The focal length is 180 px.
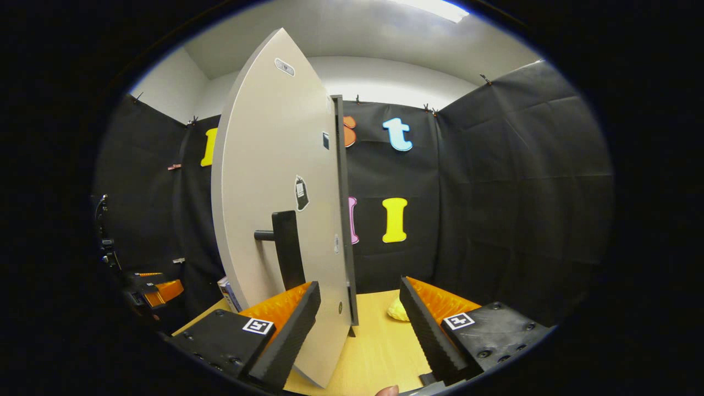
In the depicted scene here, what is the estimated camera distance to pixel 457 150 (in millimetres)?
804

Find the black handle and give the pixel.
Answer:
(286, 247)

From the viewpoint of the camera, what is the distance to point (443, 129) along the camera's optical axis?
2.941 feet

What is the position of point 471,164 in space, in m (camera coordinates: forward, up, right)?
(0.713, 0.209, 0.586)

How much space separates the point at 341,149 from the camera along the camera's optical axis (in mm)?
393

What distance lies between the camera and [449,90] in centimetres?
108.7

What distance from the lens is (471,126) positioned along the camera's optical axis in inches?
26.17

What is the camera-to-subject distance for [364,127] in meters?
0.92

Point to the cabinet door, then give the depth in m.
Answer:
[275,181], 0.171 m

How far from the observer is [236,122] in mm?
112

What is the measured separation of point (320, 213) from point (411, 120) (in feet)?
3.26

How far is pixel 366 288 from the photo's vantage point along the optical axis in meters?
0.93

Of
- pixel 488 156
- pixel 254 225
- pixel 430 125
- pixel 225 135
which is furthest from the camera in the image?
pixel 430 125

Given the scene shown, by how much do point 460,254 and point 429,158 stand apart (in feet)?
2.12

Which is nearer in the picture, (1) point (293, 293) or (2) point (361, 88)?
(1) point (293, 293)

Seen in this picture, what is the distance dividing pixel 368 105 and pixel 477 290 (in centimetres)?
131.5

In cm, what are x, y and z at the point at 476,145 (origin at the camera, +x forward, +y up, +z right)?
(66.1, 31.0, 59.7)

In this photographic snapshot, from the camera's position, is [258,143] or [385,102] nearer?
[258,143]

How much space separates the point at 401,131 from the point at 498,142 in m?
0.56
